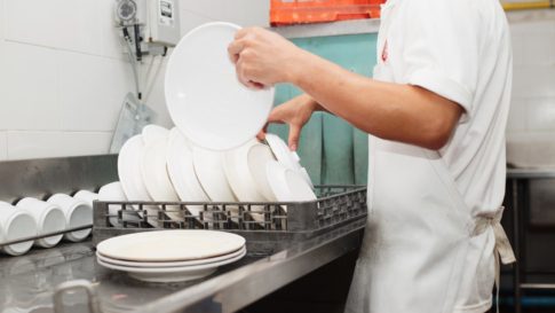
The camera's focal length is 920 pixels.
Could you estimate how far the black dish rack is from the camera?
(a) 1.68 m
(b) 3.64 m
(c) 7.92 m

a

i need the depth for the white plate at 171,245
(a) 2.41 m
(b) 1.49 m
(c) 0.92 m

b

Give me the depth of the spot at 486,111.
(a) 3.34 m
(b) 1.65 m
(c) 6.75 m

b

